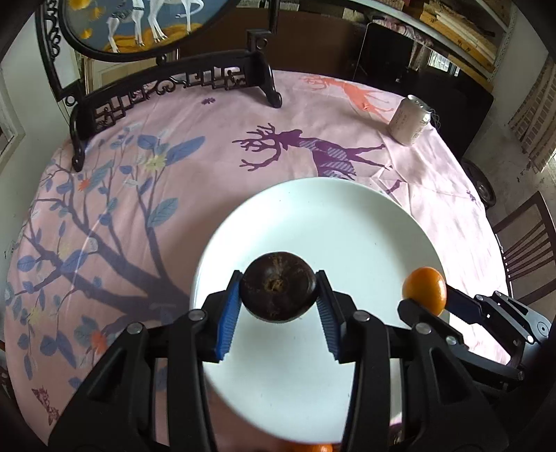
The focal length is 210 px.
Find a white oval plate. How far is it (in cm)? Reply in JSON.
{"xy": [278, 376], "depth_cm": 14.7}
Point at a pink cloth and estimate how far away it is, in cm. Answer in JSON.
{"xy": [114, 237], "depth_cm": 19.3}
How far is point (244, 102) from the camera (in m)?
0.338
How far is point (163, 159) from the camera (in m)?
0.249
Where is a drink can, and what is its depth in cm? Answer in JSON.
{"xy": [406, 126], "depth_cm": 31.2}
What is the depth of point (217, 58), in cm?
28.0
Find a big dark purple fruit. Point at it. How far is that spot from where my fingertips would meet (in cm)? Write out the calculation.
Where the fingertips would meet: at (277, 276), depth ≈ 13.1 cm
Big dark purple fruit: at (278, 283), depth ≈ 10.6 cm
Ahead = object depth - fingertip depth = 10.6 - 13.1 = -2.5 cm
Right of the fingertips ≈ 0.1 cm
Down from the fingertips ≈ -0.3 cm
Distance = √(ahead² + right² + down²) = √((-2.5)² + 0.1² + (-0.3)²) = 2.5 cm
